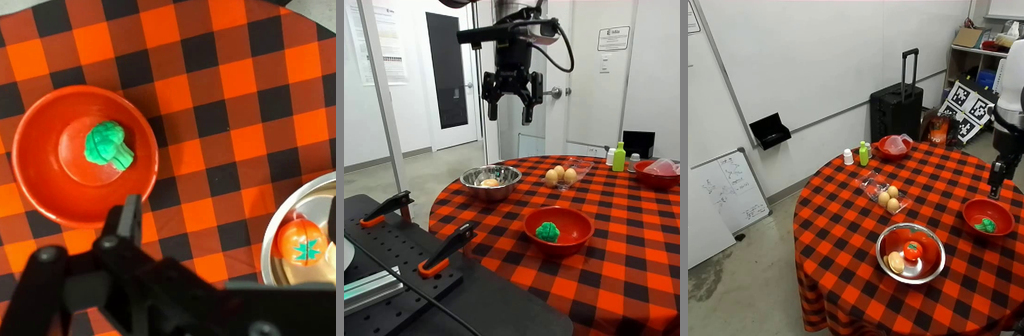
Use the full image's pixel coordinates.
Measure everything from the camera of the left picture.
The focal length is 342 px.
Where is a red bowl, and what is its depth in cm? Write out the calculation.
Location: (32, 177)
Edges: (22, 191), (144, 117)
Size in pixels = sqrt((144 - 22)^2 + (191 - 117)^2) = 143 px
Real size ≈ 16.8 cm
Depth = focal length * real size / size in pixels = 342 * 16.8 / 143 = 40.2 cm
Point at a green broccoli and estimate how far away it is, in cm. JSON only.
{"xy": [108, 144], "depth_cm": 39.7}
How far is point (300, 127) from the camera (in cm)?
43.7
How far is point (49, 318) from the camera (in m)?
0.084
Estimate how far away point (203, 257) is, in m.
0.471
